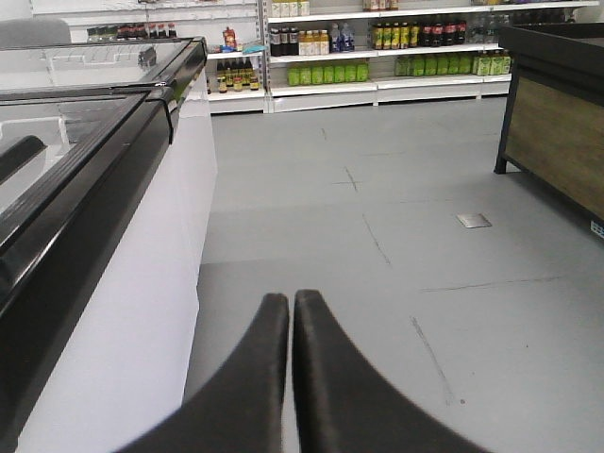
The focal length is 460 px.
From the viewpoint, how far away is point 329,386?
2.94 inches

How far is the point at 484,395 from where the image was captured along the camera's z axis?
1.234 metres

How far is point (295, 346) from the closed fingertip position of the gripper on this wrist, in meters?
0.020

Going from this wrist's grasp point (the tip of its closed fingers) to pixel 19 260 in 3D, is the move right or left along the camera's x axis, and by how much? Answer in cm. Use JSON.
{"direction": "left", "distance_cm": 20.4}

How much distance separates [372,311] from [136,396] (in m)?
1.068

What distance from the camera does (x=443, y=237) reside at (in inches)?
77.25

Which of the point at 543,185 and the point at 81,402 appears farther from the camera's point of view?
the point at 543,185

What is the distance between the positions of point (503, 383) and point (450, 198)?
1165 mm

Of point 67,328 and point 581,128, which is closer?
point 67,328

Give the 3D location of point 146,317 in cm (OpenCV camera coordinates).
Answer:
(-20.8, 16.1, 67.3)

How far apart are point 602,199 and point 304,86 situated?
263.6 cm

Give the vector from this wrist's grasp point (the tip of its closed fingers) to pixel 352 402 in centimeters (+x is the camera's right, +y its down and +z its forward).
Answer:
(0.9, -0.1, -5.0)

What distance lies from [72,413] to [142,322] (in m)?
0.242

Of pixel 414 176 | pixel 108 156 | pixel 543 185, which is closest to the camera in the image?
pixel 108 156

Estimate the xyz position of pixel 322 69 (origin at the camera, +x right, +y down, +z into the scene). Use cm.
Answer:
(26.6, -116.3, 396.2)

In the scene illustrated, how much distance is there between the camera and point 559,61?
6.081 feet

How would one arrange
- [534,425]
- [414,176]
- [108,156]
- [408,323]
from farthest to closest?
[414,176], [408,323], [534,425], [108,156]

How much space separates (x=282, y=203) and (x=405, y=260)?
737 millimetres

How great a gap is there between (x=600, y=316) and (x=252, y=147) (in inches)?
85.61

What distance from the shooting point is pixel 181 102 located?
3.603 ft

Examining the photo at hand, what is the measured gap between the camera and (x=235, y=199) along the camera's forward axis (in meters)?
2.390

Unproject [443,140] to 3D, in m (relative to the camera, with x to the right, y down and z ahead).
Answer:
(1.005, -0.436, 3.082)

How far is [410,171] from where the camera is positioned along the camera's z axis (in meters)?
2.630

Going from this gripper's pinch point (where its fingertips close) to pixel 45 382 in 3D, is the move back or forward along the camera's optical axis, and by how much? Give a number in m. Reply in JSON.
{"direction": "forward", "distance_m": 0.219}

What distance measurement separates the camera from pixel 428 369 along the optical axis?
4.328 feet

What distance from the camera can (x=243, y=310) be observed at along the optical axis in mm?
1587

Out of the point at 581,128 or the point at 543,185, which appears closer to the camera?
the point at 581,128
